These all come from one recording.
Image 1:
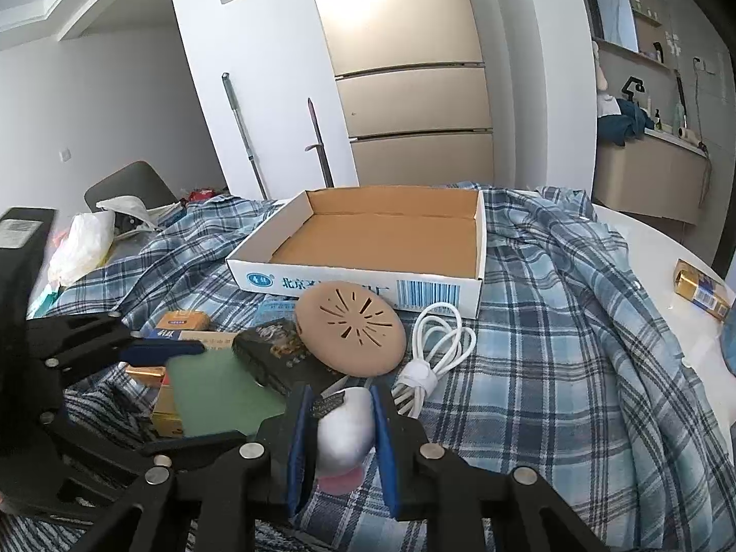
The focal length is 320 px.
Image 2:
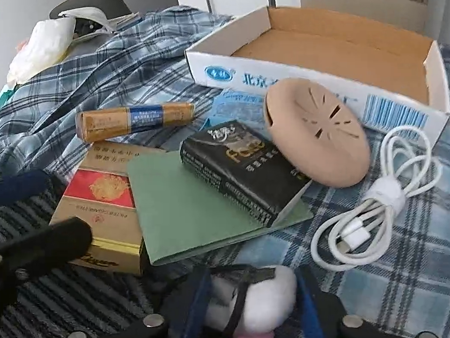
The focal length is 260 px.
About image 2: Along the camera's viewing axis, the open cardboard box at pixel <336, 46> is 0.282 m out.
